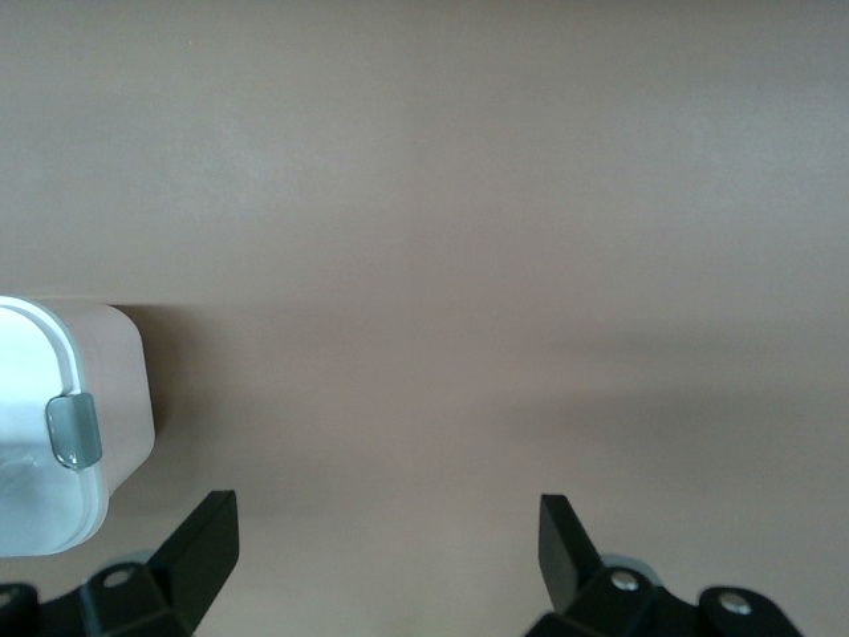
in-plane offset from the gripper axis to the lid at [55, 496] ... Left by 12.3 inches / down by 5.0 inches
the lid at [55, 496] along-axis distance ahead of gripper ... 10.6 inches
